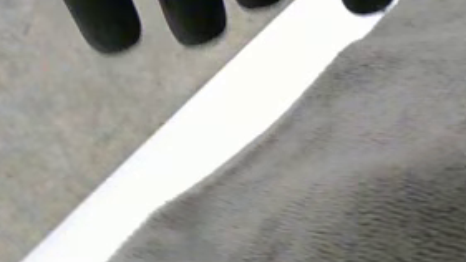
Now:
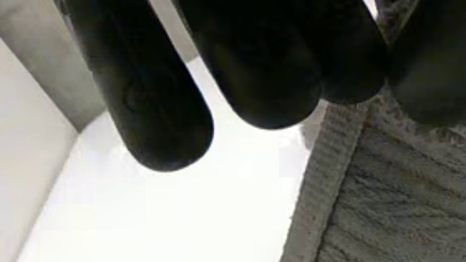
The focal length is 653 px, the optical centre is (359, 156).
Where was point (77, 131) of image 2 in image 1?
out of view
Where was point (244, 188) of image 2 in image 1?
out of view
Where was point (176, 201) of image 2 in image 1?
out of view
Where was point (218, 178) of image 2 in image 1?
out of view
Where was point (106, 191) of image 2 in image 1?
out of view
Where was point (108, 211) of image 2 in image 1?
out of view
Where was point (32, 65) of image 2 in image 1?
out of view
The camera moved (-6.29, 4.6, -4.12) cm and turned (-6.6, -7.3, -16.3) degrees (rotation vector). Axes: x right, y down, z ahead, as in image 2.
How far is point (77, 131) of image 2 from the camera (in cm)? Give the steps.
Match in image 1: out of view, so can't triangulate
Depth by eye ≈ 71.4 cm
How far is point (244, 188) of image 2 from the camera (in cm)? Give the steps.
Match in image 1: out of view, so can't triangulate
Depth by eye ≈ 39.6 cm
